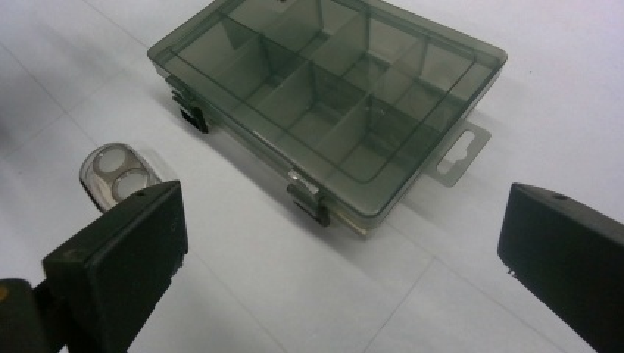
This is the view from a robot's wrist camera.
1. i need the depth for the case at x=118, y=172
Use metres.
0.219 m
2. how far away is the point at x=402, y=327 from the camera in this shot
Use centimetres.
17.0 cm
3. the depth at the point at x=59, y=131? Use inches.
10.5 in
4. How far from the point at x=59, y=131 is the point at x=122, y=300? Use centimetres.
27.6 cm
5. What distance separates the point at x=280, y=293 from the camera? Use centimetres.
18.6 cm
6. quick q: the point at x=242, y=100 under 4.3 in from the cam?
nope
